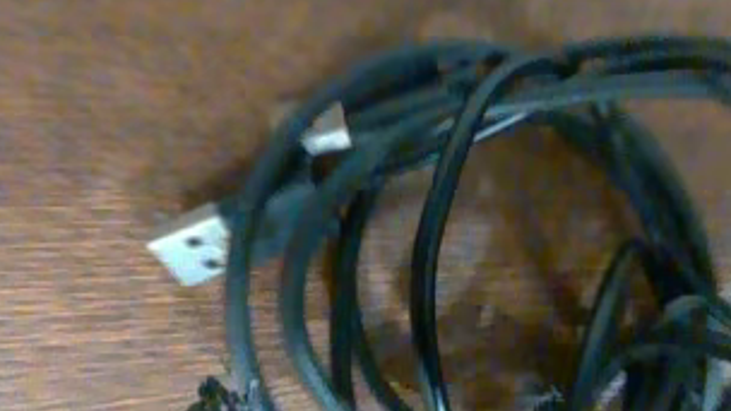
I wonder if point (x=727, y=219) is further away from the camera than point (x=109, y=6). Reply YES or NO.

YES

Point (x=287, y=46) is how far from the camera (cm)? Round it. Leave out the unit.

14

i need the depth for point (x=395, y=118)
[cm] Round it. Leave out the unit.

13

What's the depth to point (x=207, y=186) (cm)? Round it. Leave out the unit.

14

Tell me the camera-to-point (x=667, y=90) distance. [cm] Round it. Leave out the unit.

14

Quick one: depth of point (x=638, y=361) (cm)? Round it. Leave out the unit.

14

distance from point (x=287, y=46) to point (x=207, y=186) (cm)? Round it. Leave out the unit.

3

